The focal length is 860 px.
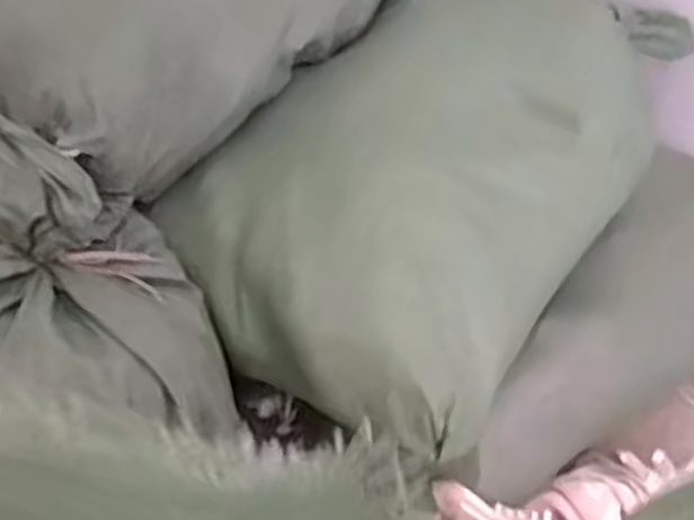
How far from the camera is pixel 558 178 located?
1279 mm

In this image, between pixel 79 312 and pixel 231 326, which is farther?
pixel 231 326

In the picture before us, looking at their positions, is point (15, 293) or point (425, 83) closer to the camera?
point (15, 293)

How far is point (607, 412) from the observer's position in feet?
4.30

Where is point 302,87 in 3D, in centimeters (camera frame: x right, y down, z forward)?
(-6.4, -26.2, 133.6)

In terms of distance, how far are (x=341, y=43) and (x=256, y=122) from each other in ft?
0.64

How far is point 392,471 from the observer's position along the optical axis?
325 millimetres

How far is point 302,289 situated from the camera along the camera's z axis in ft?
3.76

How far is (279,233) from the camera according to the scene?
1.17 metres

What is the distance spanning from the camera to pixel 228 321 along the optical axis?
47.22 inches

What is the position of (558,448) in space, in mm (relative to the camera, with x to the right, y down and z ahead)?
(329, 293, 1292)

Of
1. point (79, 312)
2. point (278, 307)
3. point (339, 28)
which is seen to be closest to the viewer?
point (79, 312)

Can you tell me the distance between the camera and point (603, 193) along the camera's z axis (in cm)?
133.2

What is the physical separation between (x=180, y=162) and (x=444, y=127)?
1.219ft

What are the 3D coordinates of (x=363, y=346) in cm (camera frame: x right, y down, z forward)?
(2.3, 11.1, 110.3)

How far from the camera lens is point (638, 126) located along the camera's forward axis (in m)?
1.35

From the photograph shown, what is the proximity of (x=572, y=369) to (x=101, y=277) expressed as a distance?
69.3cm

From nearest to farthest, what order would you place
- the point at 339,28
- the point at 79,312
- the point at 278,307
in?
the point at 79,312 < the point at 278,307 < the point at 339,28

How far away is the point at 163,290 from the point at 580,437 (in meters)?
0.67

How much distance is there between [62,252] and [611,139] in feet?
2.63

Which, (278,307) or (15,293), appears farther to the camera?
(278,307)

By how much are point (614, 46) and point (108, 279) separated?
31.26 inches

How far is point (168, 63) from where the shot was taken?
1.19m
